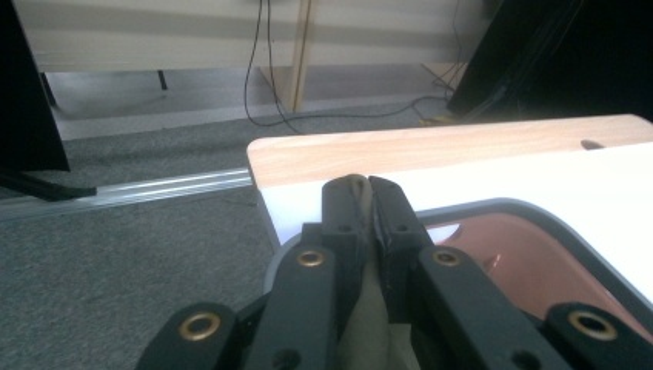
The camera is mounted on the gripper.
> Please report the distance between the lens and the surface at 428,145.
about 44.5 centimeters
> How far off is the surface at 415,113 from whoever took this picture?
about 182.7 centimeters
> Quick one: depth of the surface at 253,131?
about 142.6 centimeters
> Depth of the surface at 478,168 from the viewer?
about 39.4 centimeters
